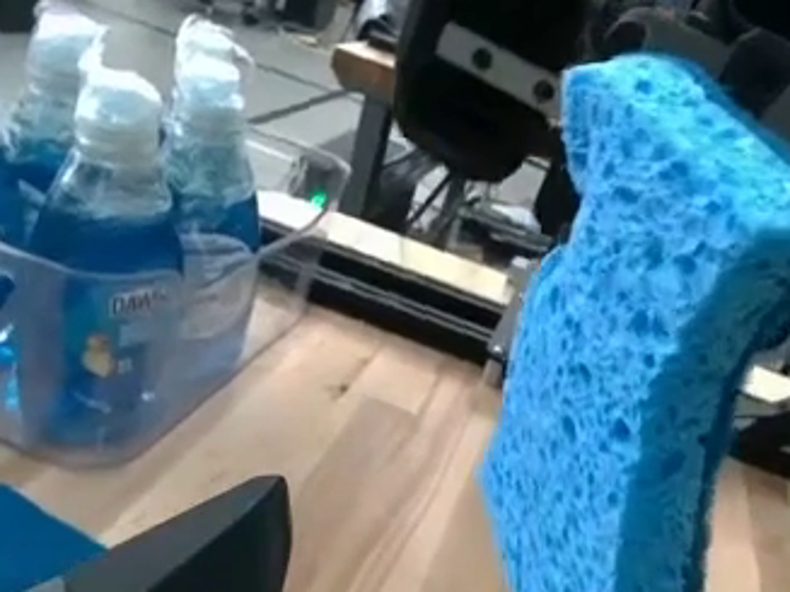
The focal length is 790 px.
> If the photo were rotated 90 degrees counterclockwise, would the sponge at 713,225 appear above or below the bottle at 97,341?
above
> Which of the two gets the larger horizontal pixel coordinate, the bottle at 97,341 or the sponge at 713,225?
the sponge
